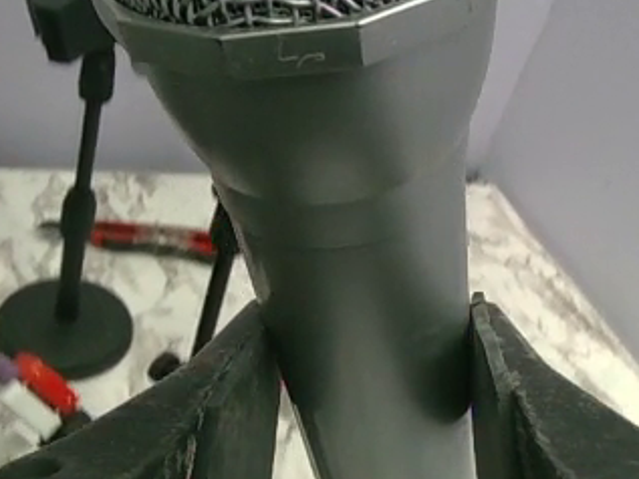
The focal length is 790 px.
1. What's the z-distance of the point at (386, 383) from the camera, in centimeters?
12.9 centimeters
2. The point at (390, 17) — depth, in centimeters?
8.5 centimeters
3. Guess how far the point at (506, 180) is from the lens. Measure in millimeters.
1083 millimeters
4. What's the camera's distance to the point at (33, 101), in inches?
33.6 inches
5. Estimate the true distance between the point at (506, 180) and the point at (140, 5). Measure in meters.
1.032 meters
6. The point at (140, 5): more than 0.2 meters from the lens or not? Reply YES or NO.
NO
